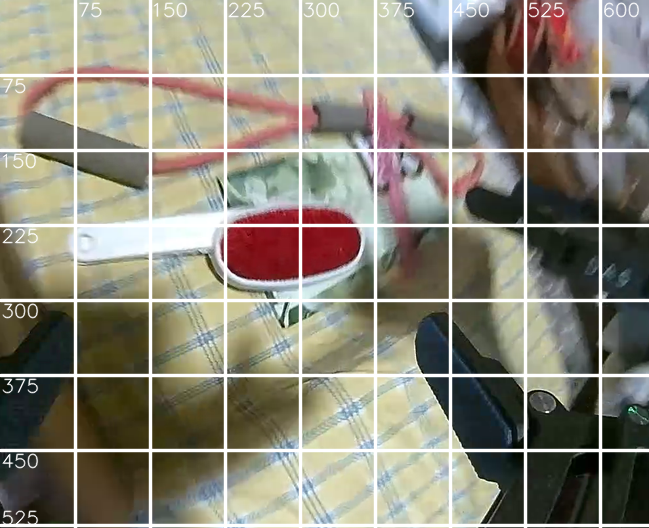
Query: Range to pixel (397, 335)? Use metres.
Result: about 0.279 m
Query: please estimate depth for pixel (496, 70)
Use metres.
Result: about 0.441 m
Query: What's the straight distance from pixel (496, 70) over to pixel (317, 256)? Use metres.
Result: about 0.367 m
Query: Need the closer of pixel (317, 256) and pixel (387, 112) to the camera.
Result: pixel (317, 256)
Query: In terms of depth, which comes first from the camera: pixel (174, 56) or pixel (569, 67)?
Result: pixel (174, 56)
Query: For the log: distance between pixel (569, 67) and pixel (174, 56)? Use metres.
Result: about 0.421 m
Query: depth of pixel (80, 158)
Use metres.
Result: about 0.227 m
